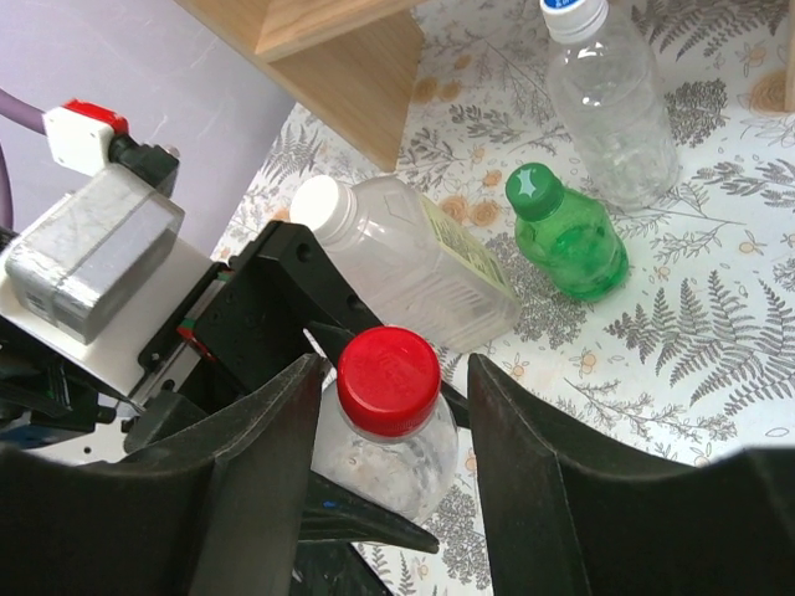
Q: If the green cap at [534, 189] were moved across to the opposite side of the gripper, which way would it go in the image, left or right?
A: left
Q: Seen from the wrist camera, if a straight sideways move brings the gripper against the white cap at [573, 19], which side of the white cap at [573, 19], right or left, gets touched?
A: left
Q: Which side edge, left or right, could the green cap at [534, 189] reach with the shorter sideways trip?
A: right
